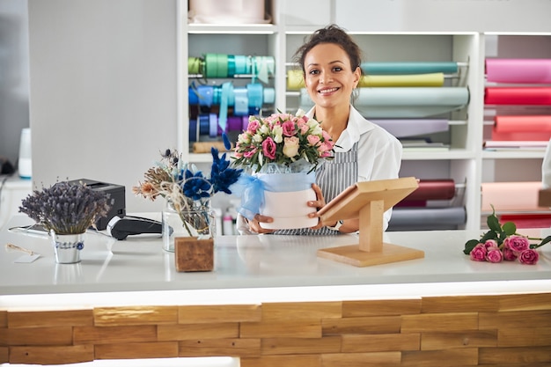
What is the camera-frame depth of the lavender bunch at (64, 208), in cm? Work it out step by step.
Edge pixels: (19, 208), (109, 208)
Actual size across the line of sight: about 27.3 cm
Apparent size = 109 - 19 = 90 px
Focal length: about 790 px
Distance from the camera = focal length * actual size / apparent size = 790 * 27.3 / 90 = 239.6 cm
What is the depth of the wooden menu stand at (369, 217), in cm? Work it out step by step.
Edge pixels: (317, 252), (424, 252)
Actual size across the line of sight: about 34.0 cm
Apparent size = 424 - 317 = 107 px
Distance from the camera = focal length * actual size / apparent size = 790 * 34.0 / 107 = 251.0 cm
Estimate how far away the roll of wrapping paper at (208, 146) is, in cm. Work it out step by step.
Edge pixels: (192, 147), (224, 147)
Actual size across the line of sight: about 17.6 cm
Apparent size = 224 - 192 = 32 px
Distance from the camera = focal length * actual size / apparent size = 790 * 17.6 / 32 = 434.5 cm
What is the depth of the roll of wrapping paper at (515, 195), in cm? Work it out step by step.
Edge pixels: (481, 197), (537, 196)
Actual size across the line of sight: about 32.6 cm
Apparent size = sqrt((537 - 481)^2 + (197 - 196)^2) = 56 px
Distance from the camera = focal length * actual size / apparent size = 790 * 32.6 / 56 = 459.9 cm
